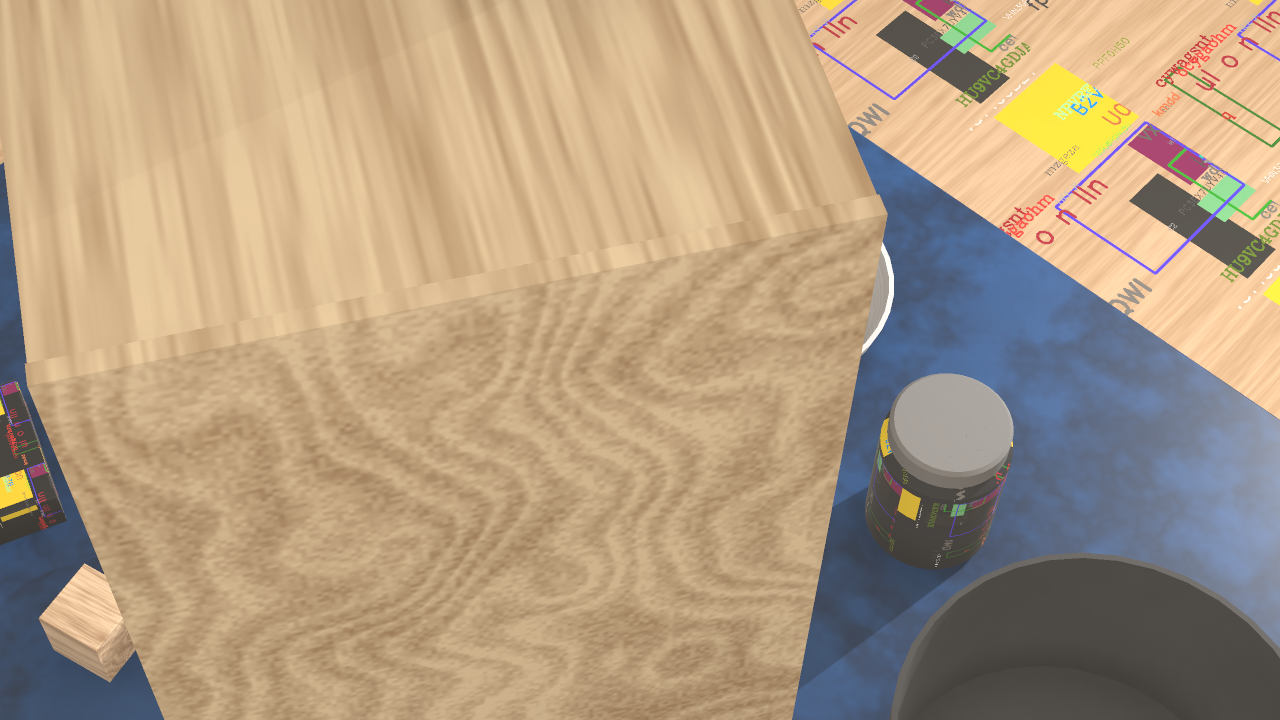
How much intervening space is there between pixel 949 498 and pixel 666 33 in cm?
47.9

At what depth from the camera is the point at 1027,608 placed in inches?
39.95

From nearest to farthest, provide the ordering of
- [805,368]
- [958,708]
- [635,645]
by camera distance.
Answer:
[805,368] → [635,645] → [958,708]

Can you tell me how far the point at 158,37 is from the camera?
0.612 metres

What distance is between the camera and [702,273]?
1.893ft

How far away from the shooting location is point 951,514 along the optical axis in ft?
3.445

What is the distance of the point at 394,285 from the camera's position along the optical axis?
0.560m

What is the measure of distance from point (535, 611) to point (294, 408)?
16.9 cm

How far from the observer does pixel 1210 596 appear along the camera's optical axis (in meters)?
0.969

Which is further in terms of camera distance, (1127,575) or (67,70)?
(1127,575)

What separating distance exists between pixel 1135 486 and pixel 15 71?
0.726m

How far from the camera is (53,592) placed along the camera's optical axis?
1087 mm

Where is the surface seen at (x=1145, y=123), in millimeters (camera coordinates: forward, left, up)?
(2247, -561, 262)

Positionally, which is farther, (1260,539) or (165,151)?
(1260,539)

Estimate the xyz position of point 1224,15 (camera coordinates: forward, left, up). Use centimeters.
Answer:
(234.4, -67.7, 39.9)

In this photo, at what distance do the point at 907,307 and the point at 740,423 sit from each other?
573 mm

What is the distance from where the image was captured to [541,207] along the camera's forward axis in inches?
22.71
